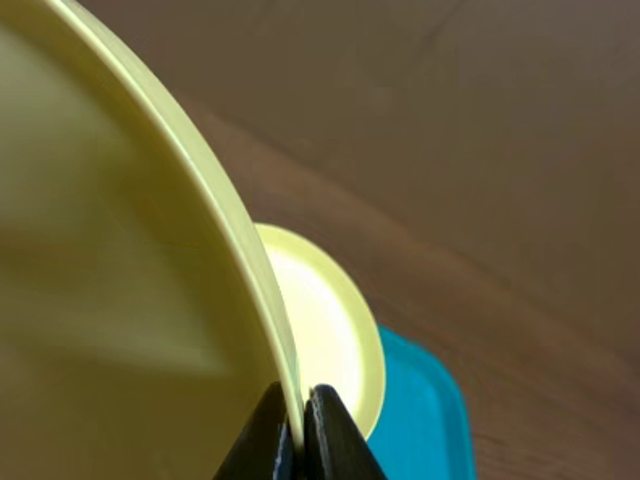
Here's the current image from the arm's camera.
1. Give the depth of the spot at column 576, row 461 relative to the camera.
58.1 cm
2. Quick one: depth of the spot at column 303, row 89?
54.2 cm
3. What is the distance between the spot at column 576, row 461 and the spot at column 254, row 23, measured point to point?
56.8 cm
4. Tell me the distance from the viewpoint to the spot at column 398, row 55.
51.8 cm
